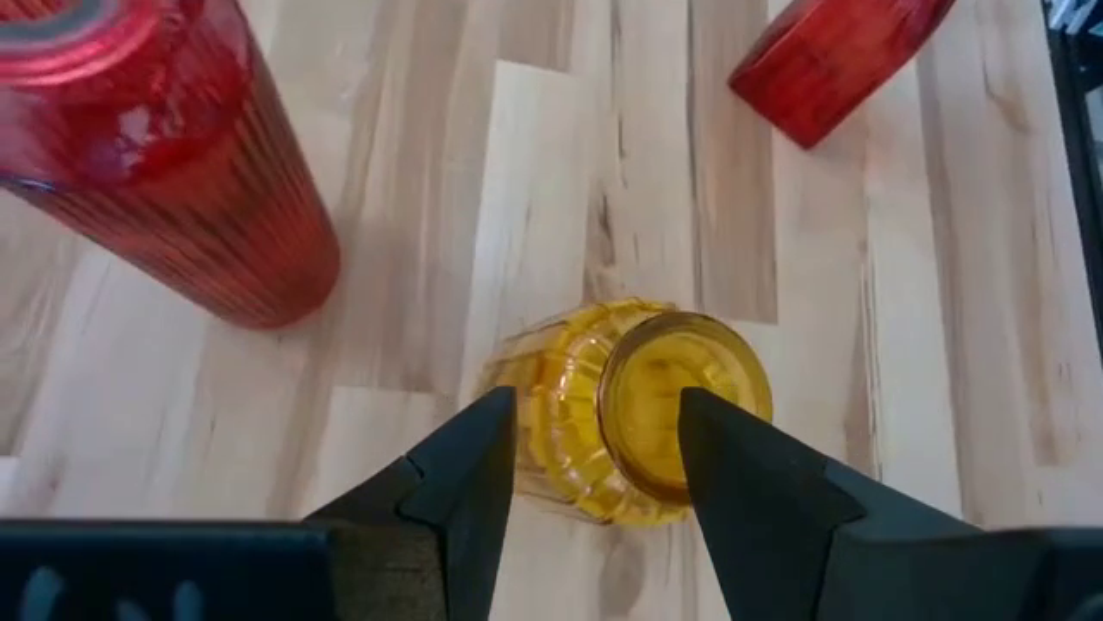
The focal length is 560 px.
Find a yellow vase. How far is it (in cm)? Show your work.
Location: (598, 368)
Edge pixels: (595, 306), (673, 520)
Size in pixels = √((673 − 595)² + (520 − 306)²) = 228 px
True size ≈ 4.7 cm
Distance from the camera = focal length × true size / size in pixels = 560 × 4.7 / 228 = 11.5 cm
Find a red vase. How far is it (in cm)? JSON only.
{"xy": [150, 154], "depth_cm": 8.7}
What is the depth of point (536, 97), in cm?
23.5
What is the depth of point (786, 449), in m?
0.08
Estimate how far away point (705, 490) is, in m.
0.09
